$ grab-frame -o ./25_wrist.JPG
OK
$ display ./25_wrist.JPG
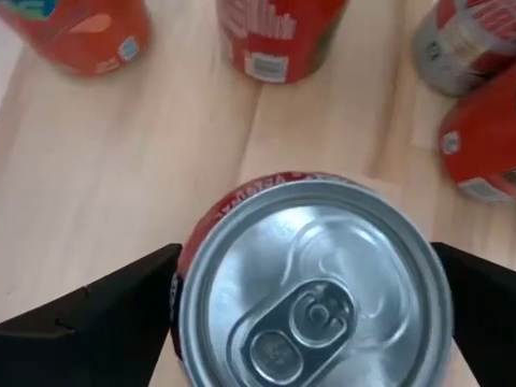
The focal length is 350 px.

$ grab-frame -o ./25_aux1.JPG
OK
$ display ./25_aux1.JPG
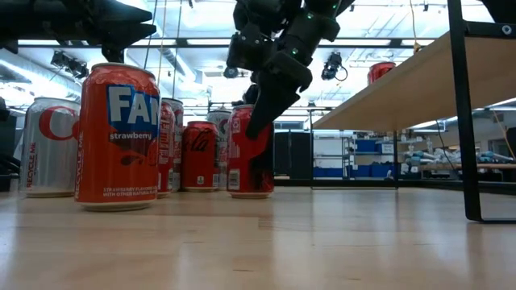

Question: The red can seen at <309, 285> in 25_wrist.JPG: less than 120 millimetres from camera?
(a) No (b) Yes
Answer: b

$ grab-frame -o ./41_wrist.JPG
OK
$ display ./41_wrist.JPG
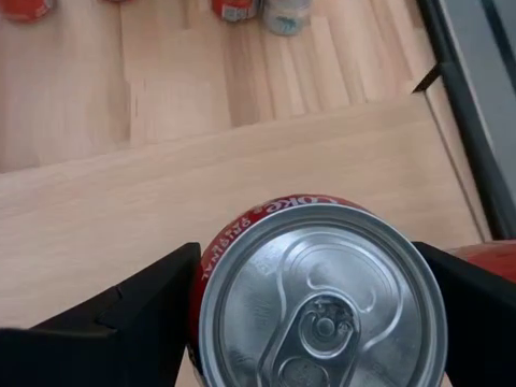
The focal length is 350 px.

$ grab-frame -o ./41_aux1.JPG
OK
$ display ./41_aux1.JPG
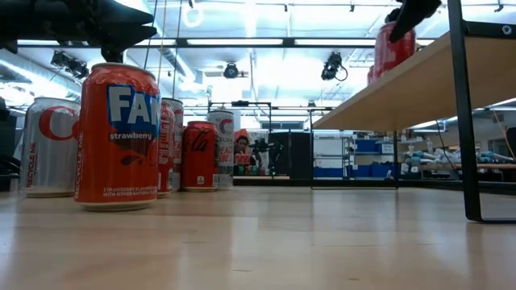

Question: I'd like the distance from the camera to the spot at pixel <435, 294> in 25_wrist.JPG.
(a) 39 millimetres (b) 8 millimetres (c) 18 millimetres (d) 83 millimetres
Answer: d

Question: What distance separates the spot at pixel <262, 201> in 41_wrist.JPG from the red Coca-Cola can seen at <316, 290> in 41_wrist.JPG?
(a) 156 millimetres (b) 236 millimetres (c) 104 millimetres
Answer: a

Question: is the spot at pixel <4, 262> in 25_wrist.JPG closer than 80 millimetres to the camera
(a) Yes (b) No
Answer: b

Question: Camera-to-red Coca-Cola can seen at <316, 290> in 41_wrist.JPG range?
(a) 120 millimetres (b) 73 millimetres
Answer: b

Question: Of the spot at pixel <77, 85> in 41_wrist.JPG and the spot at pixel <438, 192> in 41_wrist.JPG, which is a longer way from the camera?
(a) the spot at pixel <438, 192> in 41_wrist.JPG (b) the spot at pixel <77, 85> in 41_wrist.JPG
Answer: b

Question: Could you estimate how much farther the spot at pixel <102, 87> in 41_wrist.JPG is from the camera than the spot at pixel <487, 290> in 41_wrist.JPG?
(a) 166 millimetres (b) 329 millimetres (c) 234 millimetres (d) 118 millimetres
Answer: b

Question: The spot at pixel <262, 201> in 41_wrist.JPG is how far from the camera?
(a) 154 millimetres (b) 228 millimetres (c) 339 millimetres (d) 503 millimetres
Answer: b

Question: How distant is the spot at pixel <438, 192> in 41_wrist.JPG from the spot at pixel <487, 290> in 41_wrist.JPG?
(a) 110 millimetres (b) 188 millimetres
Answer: b

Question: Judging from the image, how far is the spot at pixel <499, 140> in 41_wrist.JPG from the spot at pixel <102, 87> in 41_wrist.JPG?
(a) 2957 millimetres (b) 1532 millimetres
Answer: b

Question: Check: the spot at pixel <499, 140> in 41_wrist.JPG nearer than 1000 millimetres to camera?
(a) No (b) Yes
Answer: a

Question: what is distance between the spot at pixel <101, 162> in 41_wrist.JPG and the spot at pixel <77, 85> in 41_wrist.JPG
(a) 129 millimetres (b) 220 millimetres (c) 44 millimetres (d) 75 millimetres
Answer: b

